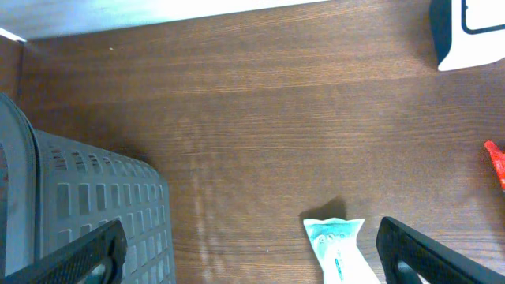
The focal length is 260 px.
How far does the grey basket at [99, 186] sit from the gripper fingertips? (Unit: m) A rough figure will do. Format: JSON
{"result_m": 0.23}
